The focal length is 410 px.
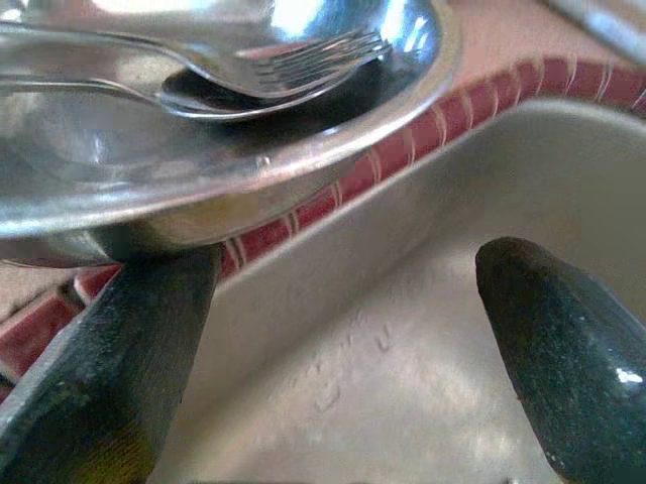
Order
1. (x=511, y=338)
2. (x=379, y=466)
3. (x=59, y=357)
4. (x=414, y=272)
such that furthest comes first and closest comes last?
1. (x=414, y=272)
2. (x=379, y=466)
3. (x=511, y=338)
4. (x=59, y=357)

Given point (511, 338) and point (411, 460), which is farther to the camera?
point (411, 460)

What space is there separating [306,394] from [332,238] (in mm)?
133

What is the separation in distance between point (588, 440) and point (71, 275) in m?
0.107

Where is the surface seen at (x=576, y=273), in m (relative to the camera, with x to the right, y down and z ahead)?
(0.046, 0.007, 0.071)

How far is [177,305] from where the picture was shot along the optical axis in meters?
0.071

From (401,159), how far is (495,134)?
0.074 meters

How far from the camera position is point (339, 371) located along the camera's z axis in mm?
248

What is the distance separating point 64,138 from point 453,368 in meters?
0.252

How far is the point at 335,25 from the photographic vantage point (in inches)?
5.81

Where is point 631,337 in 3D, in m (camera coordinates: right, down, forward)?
(0.046, 0.015, 0.059)

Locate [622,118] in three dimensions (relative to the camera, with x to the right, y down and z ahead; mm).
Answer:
(155, -60, 204)

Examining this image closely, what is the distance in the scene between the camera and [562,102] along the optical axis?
203 mm

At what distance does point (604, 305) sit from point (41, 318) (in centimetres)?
11.1

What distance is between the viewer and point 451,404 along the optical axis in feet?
0.830

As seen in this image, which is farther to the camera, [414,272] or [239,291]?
[414,272]

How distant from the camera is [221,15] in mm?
156

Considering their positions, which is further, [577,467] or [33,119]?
[33,119]

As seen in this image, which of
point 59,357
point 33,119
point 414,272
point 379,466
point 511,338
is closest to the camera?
point 59,357

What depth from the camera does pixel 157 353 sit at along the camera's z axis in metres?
0.063

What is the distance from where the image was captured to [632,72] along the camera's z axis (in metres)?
0.206

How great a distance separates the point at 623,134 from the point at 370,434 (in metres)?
0.216

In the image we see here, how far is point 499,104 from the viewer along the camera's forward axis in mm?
183
